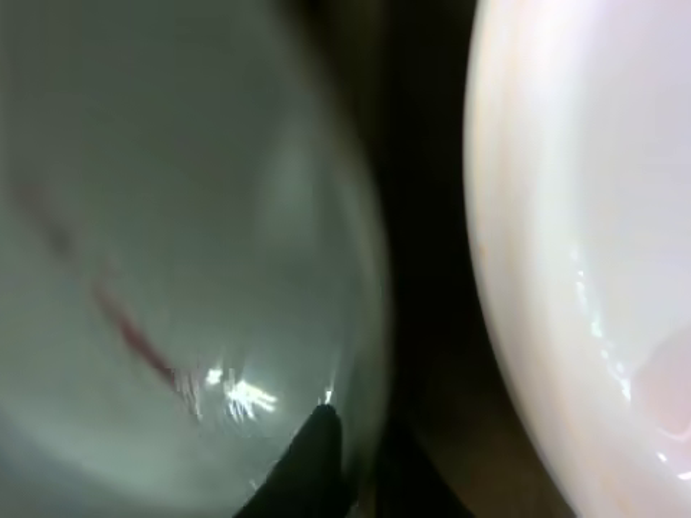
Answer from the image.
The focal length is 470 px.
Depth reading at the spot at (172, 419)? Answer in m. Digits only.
0.12

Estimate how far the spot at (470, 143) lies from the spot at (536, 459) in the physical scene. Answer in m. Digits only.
0.06

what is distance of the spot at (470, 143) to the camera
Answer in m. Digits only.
0.08

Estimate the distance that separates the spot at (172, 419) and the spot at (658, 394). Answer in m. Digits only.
0.11

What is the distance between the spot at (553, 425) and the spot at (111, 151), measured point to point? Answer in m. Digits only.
0.11

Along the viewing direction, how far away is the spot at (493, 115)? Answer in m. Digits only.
0.08

